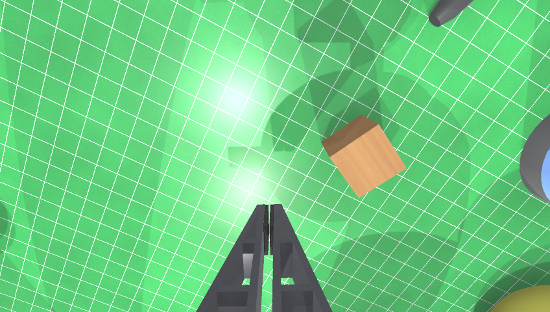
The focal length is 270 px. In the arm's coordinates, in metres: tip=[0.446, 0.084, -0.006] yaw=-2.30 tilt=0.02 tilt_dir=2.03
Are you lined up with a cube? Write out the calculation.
Cube: pixel (363, 155)
Where the gripper would land: (271, 177)
Error right in the picture ≈ 0.048 m
Error up in the picture ≈ 0.024 m
Picture right, in the arm's axes = (cos(yaw), sin(yaw)) = (cos(-2.30), sin(-2.30)) = (-0.666, -0.746)
Picture up, in the arm's axes = (-sin(yaw), cos(yaw)) = (0.746, -0.666)
Move = error right × picture right + error up × picture up = 0.048 × (-0.666, -0.746) + 0.024 × (0.746, -0.666) = (-0.014, -0.052) m
New position = tip + move = (0.446, 0.084) + (-0.014, -0.052) = (0.432, 0.032) m
Length of the move = √((-0.014)² + (-0.052)²) = 0.054 m
Lined up (within 0.02 m)? 0.054 ≥ 0.02, so no
